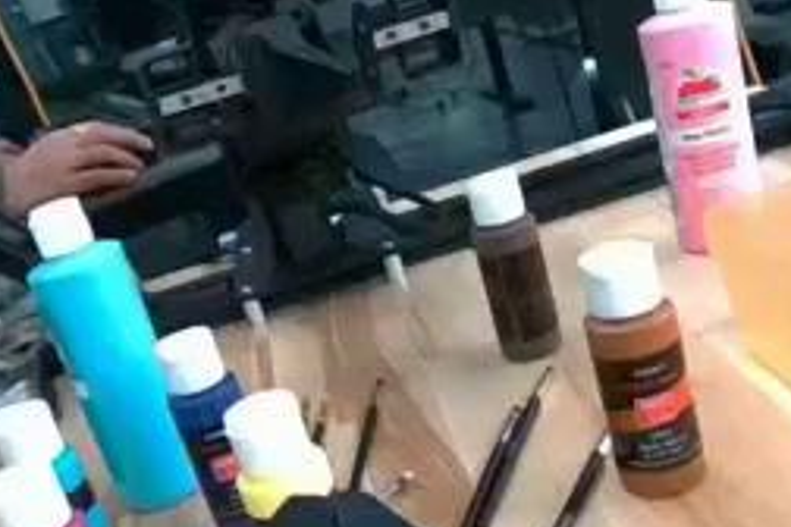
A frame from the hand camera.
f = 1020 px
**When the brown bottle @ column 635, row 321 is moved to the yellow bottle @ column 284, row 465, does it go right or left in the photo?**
Left

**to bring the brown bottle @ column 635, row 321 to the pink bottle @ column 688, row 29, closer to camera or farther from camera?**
Farther

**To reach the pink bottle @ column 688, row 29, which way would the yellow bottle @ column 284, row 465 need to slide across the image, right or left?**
Right

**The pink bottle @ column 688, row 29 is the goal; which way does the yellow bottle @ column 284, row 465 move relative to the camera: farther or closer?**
Farther

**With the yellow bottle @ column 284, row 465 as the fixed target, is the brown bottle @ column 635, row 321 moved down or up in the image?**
Down

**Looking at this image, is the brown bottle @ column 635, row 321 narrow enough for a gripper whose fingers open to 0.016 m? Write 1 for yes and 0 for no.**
0

